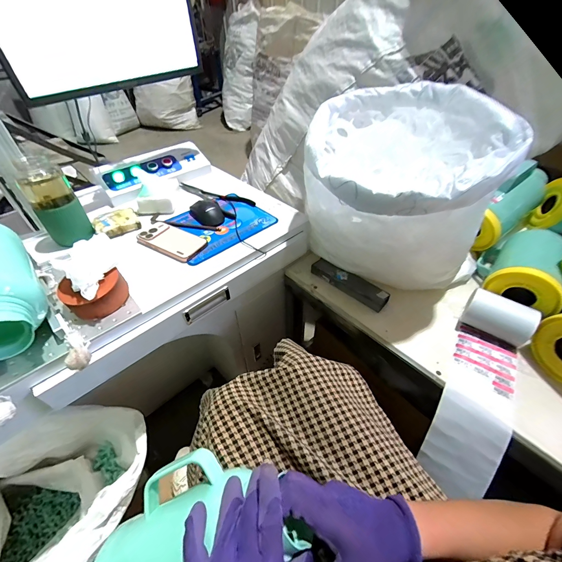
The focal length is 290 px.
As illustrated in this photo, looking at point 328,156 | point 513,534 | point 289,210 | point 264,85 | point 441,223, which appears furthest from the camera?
point 264,85

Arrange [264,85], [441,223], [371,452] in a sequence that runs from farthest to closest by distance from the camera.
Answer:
[264,85]
[441,223]
[371,452]

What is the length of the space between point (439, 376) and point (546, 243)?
51.7cm

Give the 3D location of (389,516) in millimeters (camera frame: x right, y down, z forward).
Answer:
(117, 254, 309)

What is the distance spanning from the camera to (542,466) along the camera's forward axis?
1.551ft

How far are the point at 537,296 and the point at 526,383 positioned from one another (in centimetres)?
18.1

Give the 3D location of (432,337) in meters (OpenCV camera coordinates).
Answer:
(0.321, 0.119, 0.608)

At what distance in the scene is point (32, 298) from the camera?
0.435 m

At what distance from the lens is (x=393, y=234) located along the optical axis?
50.1 cm

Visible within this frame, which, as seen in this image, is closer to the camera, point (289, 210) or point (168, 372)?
point (289, 210)

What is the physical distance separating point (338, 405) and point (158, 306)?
1.197 feet

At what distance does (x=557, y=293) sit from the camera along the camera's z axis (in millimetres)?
560

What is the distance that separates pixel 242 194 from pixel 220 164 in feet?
6.420

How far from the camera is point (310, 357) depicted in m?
0.531

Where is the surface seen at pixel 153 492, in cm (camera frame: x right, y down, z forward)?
(-15.8, 26.1, 35.4)

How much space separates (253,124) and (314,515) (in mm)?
2519

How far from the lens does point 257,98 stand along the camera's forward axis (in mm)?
2101

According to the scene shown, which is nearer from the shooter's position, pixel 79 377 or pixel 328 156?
pixel 79 377

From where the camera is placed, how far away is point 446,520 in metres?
0.338

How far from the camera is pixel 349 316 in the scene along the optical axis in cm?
64.7

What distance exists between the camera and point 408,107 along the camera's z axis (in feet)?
2.046

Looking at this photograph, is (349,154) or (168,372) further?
(168,372)

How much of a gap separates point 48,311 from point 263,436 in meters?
0.399
